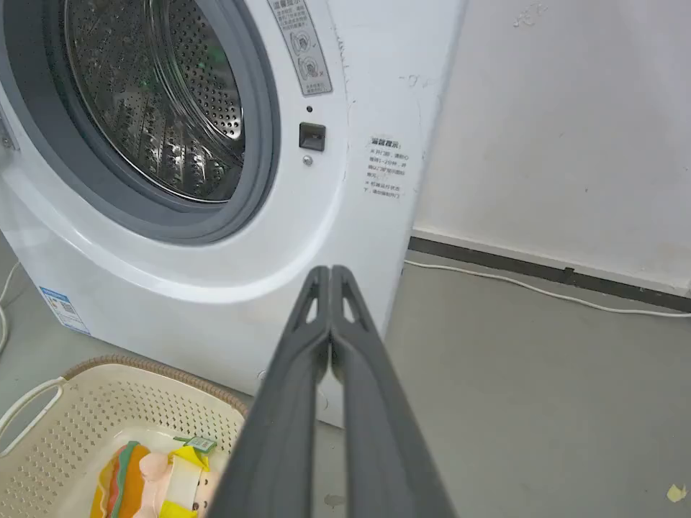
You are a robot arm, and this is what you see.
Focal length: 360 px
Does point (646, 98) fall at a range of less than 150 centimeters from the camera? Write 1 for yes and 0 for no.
1
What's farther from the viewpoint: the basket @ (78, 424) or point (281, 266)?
It's the basket @ (78, 424).
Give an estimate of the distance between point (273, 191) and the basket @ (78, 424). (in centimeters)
It comes to 46.2 centimeters.
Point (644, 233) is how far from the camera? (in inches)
30.3 inches or so.
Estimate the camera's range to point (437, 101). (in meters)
Roughly 0.240 meters.
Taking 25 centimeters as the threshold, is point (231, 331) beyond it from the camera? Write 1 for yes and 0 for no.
1
